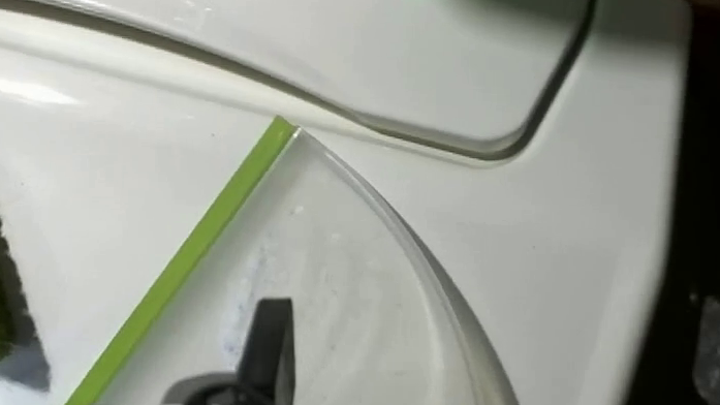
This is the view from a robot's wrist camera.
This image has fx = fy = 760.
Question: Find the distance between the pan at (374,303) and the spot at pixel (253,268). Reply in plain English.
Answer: The distance of the pan at (374,303) from the spot at pixel (253,268) is about 62 mm.

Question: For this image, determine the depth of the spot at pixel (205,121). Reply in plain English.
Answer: Looking through the camera, the spot at pixel (205,121) is about 376 mm away.

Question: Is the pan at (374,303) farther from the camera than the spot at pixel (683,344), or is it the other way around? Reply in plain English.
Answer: Between the pan at (374,303) and the spot at pixel (683,344), the more distant from the lens is the spot at pixel (683,344).

